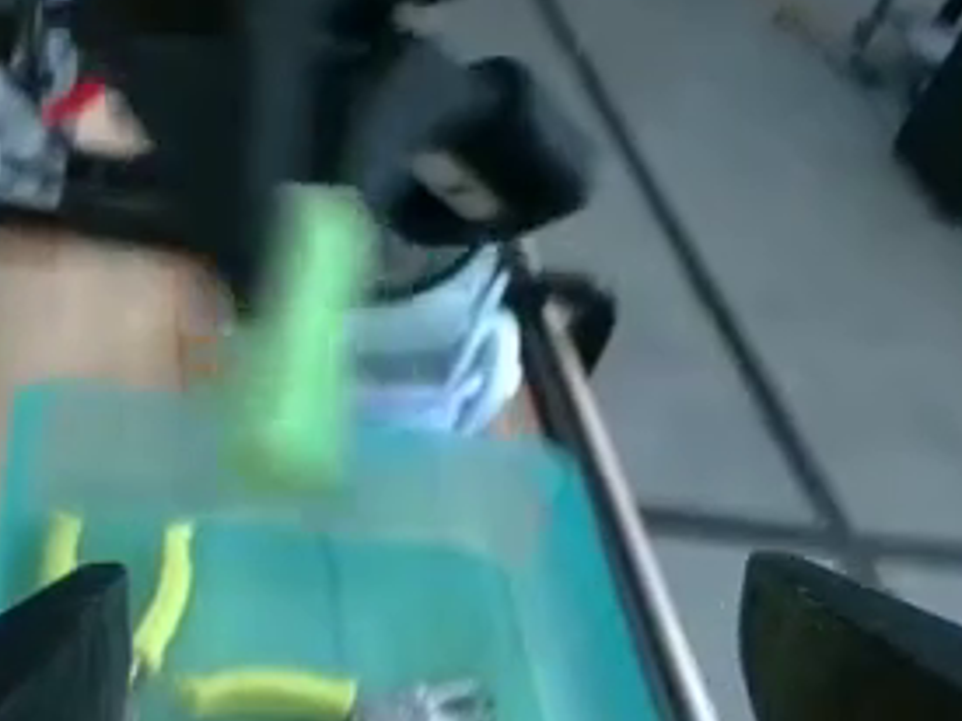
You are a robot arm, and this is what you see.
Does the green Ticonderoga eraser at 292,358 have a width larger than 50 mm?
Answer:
No
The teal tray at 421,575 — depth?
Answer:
The teal tray at 421,575 is at a depth of 544 mm.
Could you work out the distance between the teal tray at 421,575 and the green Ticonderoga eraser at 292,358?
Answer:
distance from the teal tray at 421,575 to the green Ticonderoga eraser at 292,358 is roughly 361 mm
